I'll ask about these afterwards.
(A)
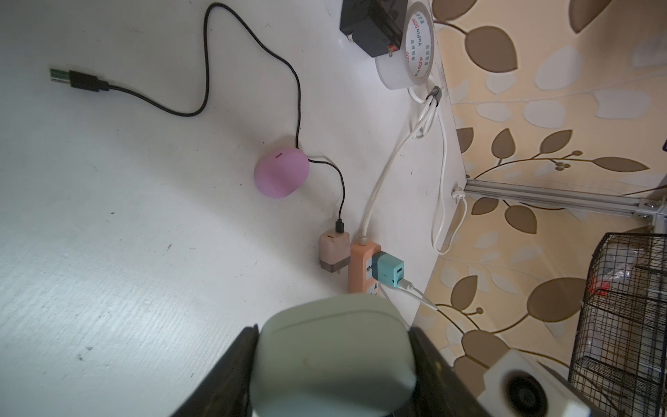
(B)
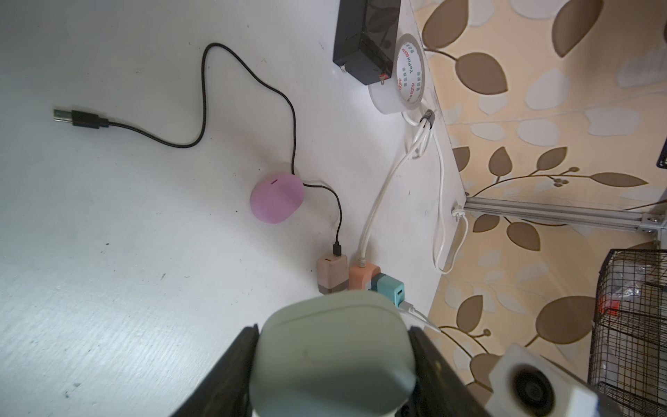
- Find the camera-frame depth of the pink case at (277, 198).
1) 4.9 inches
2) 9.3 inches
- 2
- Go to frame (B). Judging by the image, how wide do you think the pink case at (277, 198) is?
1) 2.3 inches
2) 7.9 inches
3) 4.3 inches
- 1
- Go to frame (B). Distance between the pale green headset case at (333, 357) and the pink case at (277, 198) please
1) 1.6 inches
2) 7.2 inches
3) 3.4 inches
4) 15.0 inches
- 2
